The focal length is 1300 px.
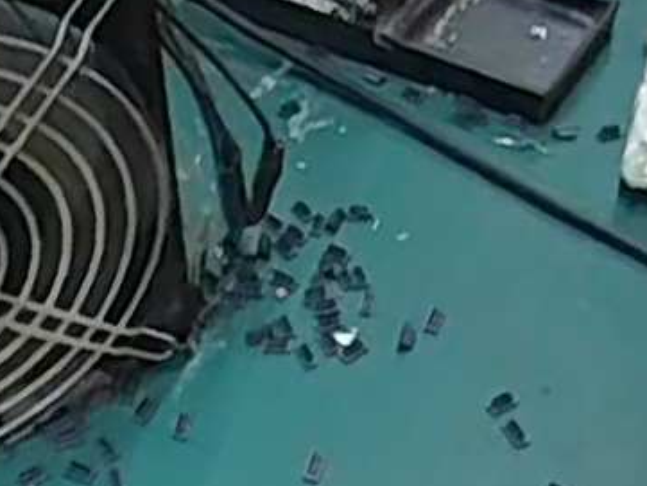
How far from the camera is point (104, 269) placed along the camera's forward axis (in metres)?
0.351

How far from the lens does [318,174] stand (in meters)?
0.446

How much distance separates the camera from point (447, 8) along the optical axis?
0.495m

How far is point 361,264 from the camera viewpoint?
41.6cm

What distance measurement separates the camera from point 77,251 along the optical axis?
0.342m

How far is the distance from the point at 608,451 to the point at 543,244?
7.8cm

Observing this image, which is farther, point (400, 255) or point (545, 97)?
point (545, 97)

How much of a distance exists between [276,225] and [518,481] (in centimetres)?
11.9

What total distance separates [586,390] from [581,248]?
5.7 centimetres

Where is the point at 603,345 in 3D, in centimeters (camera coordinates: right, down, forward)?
(8.3, 3.0, 39.0)

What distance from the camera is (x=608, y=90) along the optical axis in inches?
18.51

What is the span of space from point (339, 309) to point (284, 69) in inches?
4.70

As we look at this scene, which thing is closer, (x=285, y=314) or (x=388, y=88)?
(x=285, y=314)

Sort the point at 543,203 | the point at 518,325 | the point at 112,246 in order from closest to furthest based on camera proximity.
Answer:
the point at 112,246 → the point at 518,325 → the point at 543,203

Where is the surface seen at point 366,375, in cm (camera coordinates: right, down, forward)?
(1.3, 3.9, 38.8)

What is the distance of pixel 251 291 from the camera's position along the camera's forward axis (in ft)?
1.347

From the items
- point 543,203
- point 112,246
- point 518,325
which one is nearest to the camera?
point 112,246

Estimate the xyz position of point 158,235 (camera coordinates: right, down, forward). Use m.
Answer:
(-0.045, -0.002, 0.359)

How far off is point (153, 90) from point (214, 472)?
10.8 centimetres

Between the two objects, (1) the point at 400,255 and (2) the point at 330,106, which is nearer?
(1) the point at 400,255

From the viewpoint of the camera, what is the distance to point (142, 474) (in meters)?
0.363

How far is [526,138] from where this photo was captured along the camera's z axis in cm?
46.0

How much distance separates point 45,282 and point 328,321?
0.097 m
